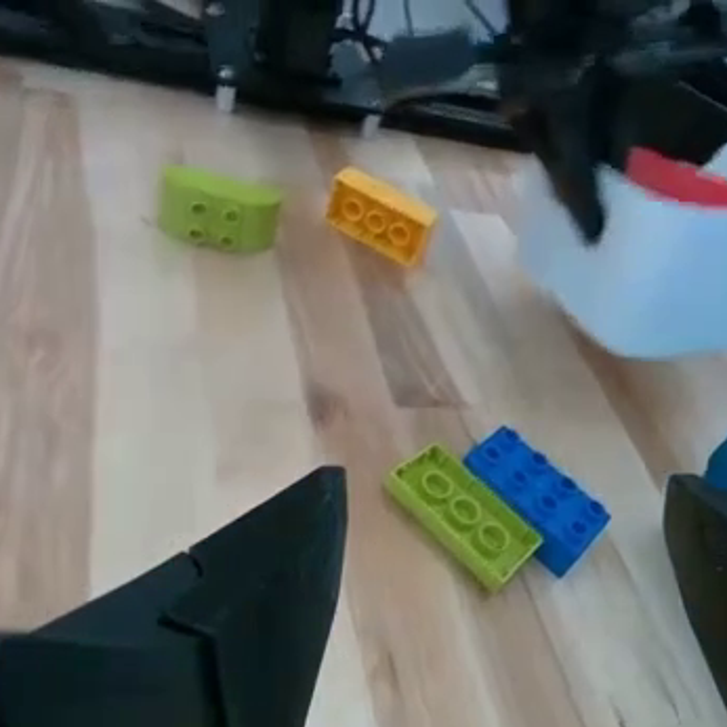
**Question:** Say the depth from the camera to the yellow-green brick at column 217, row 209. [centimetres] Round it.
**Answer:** Approx. 35cm

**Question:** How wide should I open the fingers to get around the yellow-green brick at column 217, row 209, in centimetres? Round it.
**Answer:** Approx. 4cm

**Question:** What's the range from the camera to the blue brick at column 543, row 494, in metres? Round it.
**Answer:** Approx. 0.29m

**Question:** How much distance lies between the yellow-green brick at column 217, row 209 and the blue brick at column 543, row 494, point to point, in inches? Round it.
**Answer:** Approx. 9in

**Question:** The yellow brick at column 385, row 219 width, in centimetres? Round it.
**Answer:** Approx. 4cm

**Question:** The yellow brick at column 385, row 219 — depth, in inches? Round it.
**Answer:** Approx. 16in

